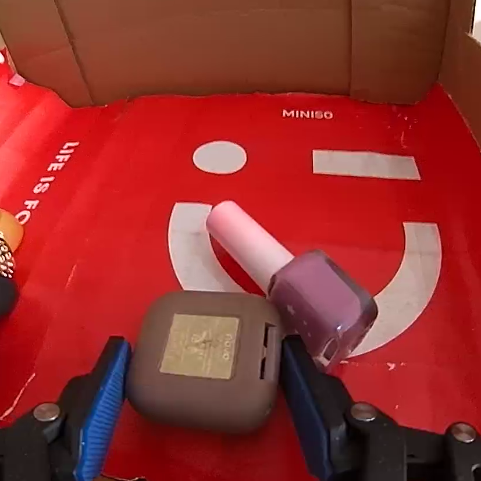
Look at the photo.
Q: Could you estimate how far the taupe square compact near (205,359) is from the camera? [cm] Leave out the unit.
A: 10.7
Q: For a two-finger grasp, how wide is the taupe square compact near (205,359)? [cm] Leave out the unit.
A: 4.7
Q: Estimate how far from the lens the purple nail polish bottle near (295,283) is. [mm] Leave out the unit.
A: 112
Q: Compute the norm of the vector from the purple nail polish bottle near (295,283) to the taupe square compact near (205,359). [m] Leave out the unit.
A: 0.037
